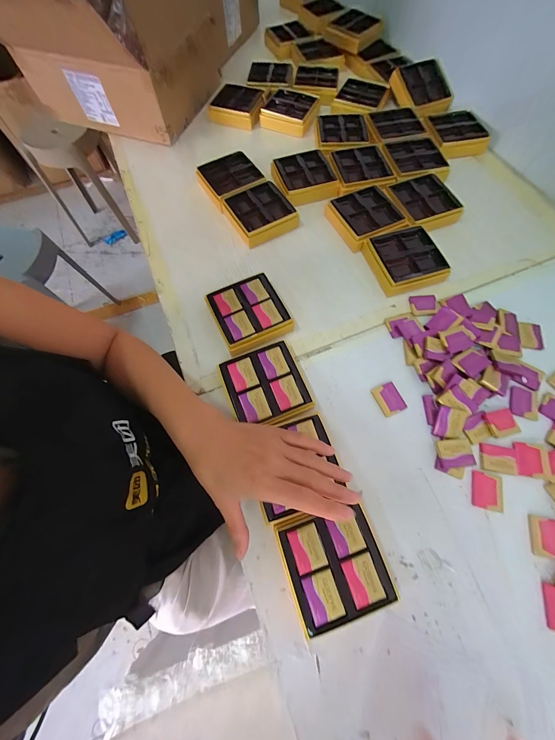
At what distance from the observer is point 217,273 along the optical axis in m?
0.44

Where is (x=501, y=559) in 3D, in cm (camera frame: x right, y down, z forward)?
(24.3, 20.6, 29.5)

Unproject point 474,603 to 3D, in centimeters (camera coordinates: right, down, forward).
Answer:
(20.4, 24.2, 28.2)

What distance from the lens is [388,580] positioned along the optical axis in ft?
0.88

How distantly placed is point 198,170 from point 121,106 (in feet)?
0.75

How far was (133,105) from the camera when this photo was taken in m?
0.53

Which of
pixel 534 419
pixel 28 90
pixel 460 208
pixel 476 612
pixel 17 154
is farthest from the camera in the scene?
pixel 17 154

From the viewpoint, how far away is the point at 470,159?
21.34 inches

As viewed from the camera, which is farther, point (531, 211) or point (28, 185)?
point (28, 185)

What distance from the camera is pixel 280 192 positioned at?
1.570ft

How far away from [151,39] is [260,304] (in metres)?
0.93

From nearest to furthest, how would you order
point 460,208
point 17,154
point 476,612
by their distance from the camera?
point 476,612 → point 460,208 → point 17,154

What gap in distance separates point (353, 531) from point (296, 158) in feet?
1.99

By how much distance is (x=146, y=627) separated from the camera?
0.88 meters

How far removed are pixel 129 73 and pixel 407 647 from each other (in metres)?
0.90

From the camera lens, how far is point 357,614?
258 millimetres

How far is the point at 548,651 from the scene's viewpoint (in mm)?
267

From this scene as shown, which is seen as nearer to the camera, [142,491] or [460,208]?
[142,491]

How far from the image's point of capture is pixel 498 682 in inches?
10.17

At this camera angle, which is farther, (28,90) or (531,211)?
(28,90)

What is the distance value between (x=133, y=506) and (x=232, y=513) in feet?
0.33

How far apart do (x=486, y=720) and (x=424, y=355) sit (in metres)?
0.36

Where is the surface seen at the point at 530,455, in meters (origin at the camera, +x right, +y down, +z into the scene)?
(0.304, 0.102, 0.328)
